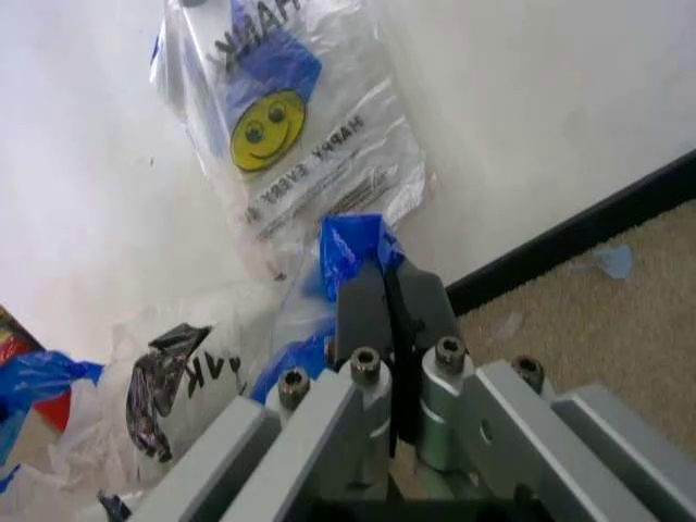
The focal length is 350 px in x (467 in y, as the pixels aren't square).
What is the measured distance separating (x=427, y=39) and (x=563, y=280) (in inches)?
12.76

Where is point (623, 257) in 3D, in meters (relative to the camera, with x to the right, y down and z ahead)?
(0.377, -0.006, 0.473)

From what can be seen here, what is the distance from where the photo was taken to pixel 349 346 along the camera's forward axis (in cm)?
9.3

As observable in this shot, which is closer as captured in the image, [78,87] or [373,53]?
[373,53]

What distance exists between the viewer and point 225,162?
0.481 metres

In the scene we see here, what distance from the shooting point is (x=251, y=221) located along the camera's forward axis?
0.479 meters

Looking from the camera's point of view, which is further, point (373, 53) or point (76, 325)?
point (76, 325)

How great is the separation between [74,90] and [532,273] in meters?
0.748

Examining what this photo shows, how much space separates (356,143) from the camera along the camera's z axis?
1.535ft

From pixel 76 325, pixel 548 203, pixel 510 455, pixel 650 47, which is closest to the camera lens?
pixel 510 455

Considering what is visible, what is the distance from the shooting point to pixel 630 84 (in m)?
0.432

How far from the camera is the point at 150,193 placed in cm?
60.4

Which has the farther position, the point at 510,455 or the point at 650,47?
the point at 650,47

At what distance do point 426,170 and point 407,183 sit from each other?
3.0 centimetres

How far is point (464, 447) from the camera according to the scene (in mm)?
83

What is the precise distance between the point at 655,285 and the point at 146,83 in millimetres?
723

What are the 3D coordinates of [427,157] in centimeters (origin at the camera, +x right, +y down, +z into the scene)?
(11.6, -11.3, 49.8)

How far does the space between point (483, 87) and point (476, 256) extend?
0.635 ft

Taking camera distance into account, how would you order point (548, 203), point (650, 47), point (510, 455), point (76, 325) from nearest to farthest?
point (510, 455) < point (650, 47) < point (548, 203) < point (76, 325)

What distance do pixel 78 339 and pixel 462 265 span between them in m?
0.830

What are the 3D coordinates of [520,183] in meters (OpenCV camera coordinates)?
(0.249, -0.086, 0.501)

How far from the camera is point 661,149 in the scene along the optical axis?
1.496 feet

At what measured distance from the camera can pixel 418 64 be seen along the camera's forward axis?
1.499 ft
